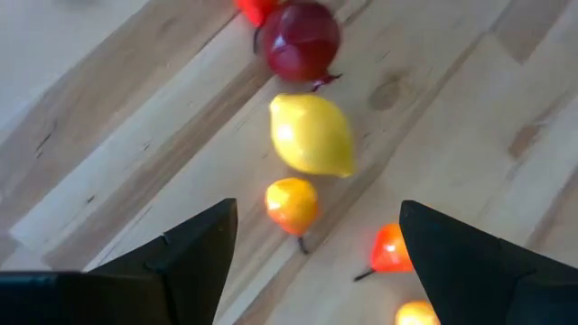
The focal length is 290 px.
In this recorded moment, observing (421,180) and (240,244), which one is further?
(421,180)

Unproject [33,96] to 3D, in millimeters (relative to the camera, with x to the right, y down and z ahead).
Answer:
(-146, -39, 164)

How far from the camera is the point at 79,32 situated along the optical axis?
0.170 meters

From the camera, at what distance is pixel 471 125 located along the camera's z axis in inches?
8.56

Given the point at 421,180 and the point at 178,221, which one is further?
the point at 421,180

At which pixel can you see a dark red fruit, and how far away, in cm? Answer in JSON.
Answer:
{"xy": [302, 41], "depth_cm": 15.6}

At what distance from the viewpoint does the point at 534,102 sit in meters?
0.229

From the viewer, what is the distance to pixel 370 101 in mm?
203

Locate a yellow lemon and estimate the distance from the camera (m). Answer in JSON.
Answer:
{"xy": [312, 135], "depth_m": 0.160}

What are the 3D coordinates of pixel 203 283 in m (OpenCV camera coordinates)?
(-0.023, 0.031, 0.077)

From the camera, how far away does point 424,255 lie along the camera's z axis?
8.7 centimetres

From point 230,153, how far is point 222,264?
10.1 centimetres

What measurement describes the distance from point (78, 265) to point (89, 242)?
14 millimetres

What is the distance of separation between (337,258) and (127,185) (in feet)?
0.450

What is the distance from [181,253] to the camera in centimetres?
6.6

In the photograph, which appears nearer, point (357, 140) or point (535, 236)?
point (357, 140)

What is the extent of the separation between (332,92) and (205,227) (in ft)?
0.478

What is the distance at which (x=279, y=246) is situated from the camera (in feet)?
0.609

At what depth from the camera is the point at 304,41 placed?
157mm
